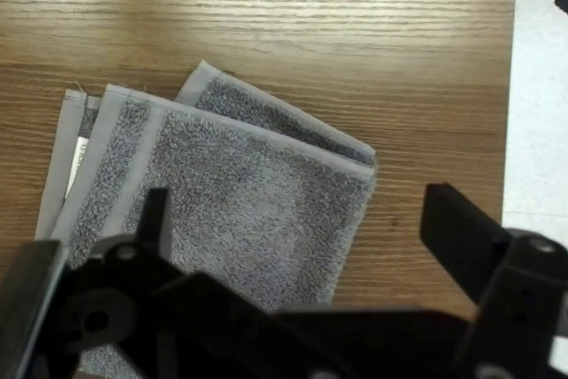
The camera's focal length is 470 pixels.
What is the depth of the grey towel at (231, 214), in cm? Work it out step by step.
Physical size ≈ 17.5 cm
Edges: (80, 171), (348, 248)
Size in pixels = √((348 - 80)² + (248 - 171)²) = 279 px
Depth = focal length · physical size / size in pixels = 470 · 17.5 / 279 = 29.5 cm
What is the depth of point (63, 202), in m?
0.299
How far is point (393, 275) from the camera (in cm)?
30.3
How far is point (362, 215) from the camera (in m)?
0.294
